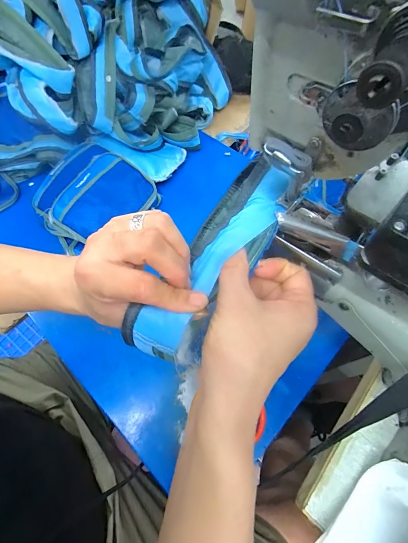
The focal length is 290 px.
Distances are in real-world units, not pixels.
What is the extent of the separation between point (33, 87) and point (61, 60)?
0.251ft

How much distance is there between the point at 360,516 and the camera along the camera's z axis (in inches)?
11.73

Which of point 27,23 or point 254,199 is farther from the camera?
point 27,23

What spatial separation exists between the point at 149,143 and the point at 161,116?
77 mm

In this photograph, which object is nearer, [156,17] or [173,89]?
[173,89]

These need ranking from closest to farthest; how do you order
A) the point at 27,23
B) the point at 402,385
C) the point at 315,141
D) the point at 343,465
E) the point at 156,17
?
the point at 315,141 < the point at 402,385 < the point at 343,465 < the point at 27,23 < the point at 156,17

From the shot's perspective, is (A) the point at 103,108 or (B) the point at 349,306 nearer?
(B) the point at 349,306

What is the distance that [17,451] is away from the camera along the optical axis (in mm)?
275

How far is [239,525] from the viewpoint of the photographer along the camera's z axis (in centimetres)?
16.9

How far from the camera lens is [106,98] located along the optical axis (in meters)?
0.615

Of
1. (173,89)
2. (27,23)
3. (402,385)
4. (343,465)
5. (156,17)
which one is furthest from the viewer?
(156,17)

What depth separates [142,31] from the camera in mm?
691

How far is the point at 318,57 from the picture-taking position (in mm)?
131

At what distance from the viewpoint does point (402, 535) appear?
281 millimetres

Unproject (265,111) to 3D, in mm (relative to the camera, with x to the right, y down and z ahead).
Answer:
(37, -96, 171)

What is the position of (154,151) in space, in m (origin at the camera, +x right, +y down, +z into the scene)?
(-0.114, -0.278, 0.662)

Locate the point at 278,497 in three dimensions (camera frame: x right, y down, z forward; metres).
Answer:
(0.131, 0.400, 0.505)

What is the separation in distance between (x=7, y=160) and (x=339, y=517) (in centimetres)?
80.6

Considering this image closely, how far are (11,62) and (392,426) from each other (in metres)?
0.847

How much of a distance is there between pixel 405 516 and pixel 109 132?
76.4 cm

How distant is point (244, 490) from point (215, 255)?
6.15 inches

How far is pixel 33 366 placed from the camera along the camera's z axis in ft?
1.679

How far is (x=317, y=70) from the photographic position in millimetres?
136
